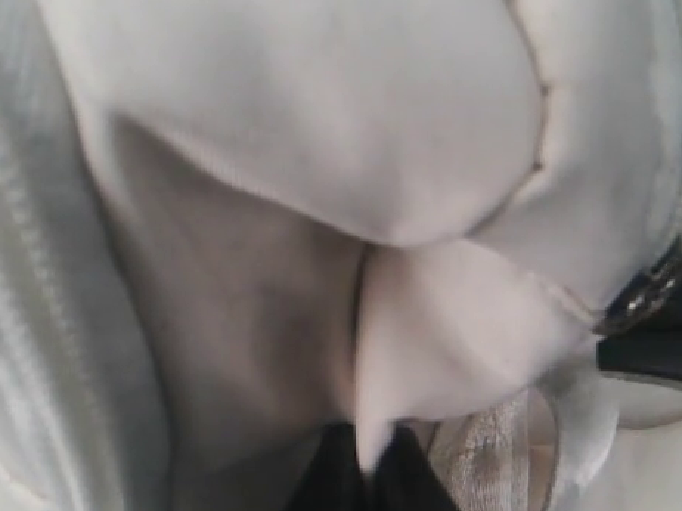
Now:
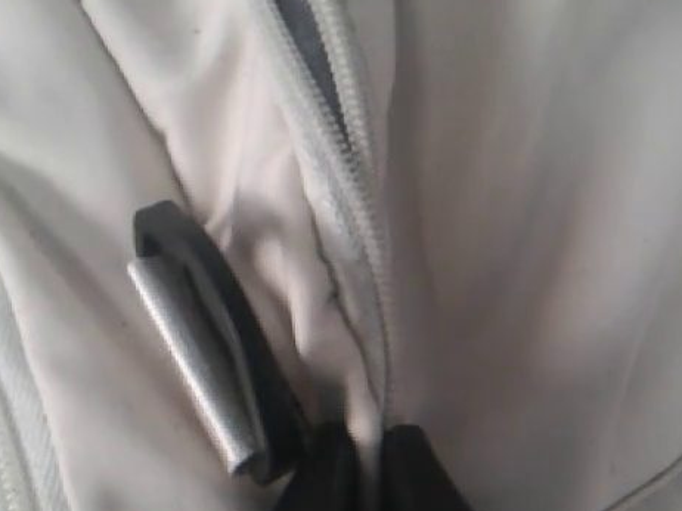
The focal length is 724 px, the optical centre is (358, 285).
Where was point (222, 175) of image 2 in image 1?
out of view
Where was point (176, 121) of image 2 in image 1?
out of view
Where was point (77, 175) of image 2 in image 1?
out of view
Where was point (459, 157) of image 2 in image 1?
out of view
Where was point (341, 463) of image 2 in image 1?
on the gripper
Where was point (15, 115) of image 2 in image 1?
out of view
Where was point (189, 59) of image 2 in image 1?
out of view
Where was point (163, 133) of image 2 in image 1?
out of view
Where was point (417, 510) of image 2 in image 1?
on the gripper
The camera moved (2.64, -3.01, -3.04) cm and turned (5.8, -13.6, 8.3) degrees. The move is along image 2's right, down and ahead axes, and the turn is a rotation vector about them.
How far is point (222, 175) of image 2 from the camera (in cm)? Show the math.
Match in image 1: out of view, so can't triangulate
Depth by eye ~ 13.3 cm
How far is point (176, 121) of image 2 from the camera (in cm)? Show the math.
Match in image 1: out of view, so can't triangulate
Depth by eye ~ 13.4 cm
